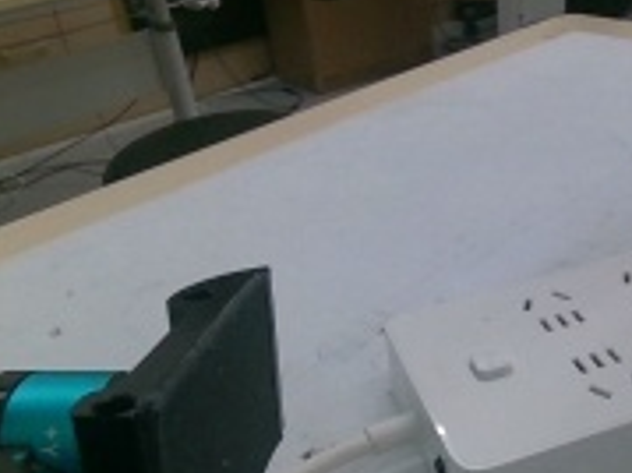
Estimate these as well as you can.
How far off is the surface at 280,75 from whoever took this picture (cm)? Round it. approx. 294 cm
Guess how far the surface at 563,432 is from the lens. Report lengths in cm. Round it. approx. 22 cm
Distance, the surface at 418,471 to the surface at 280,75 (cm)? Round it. approx. 277 cm
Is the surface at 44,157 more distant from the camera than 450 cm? no
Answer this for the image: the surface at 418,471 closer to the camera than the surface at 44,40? yes
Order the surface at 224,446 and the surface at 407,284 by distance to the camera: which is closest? the surface at 224,446
